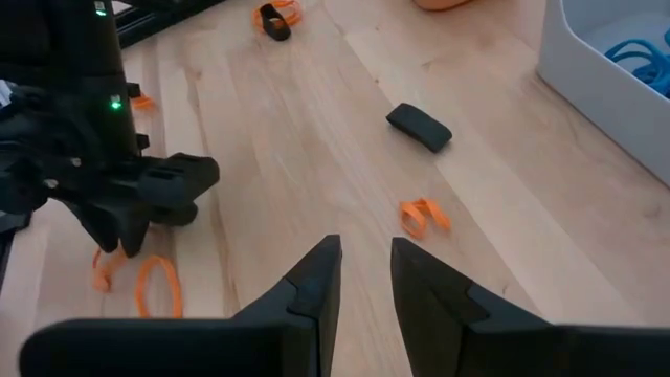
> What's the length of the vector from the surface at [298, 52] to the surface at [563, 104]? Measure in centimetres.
Roughly 28.0 centimetres.
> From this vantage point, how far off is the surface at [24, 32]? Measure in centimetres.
Its depth is about 18.2 centimetres.
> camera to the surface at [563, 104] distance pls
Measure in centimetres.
Estimated at 27.8 centimetres.
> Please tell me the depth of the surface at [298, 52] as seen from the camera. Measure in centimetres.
Maybe 40.3 centimetres.
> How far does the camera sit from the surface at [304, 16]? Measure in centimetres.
Somewhere near 44.0 centimetres.
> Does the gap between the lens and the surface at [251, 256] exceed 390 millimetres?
no
